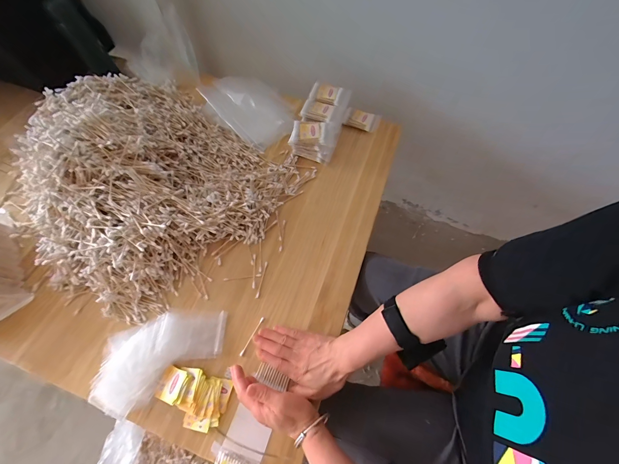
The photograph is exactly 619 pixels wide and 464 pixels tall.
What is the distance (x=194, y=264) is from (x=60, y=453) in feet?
2.63

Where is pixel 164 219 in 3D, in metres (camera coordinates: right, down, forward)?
(-0.253, -0.023, 0.471)

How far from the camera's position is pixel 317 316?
18.29 inches

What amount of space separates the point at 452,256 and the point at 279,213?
0.65 meters

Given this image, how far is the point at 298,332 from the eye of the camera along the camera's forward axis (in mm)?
448

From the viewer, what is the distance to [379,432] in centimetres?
40.6

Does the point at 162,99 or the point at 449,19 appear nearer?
the point at 449,19

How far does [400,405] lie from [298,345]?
19.4 cm

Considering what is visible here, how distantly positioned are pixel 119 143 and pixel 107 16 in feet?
1.64

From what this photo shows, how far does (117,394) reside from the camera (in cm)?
39.8

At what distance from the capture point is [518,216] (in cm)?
75.4

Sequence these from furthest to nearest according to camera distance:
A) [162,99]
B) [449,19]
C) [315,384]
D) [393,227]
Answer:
[393,227]
[162,99]
[315,384]
[449,19]

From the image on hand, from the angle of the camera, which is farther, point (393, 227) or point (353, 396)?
point (393, 227)

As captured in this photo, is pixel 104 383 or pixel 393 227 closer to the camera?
pixel 104 383

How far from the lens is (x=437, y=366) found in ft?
1.52

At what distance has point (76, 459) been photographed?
30.97 inches

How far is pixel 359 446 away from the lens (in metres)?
0.39

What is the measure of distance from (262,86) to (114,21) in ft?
1.51

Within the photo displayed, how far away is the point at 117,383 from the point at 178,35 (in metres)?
0.73

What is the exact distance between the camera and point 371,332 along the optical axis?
1.228ft

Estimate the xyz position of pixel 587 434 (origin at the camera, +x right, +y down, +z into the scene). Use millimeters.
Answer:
(212, 154, 205)

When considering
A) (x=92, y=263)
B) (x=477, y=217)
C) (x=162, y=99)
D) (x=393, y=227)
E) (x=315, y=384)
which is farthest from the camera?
(x=393, y=227)

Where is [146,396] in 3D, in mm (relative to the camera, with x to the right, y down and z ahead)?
(-246, 249, 408)
